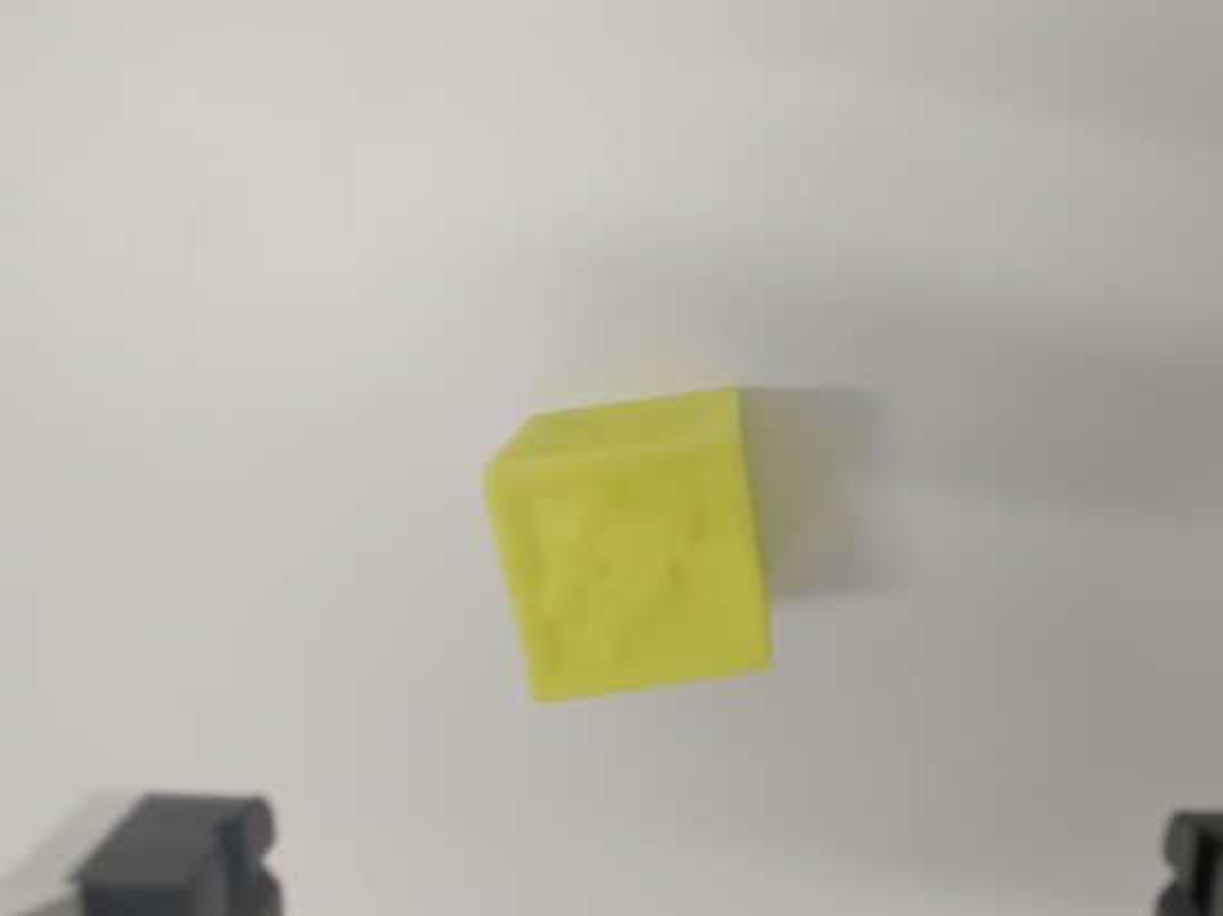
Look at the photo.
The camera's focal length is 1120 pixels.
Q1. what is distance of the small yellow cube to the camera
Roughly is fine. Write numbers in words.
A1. Twenty-three centimetres.

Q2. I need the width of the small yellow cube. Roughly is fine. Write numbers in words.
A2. Five centimetres.

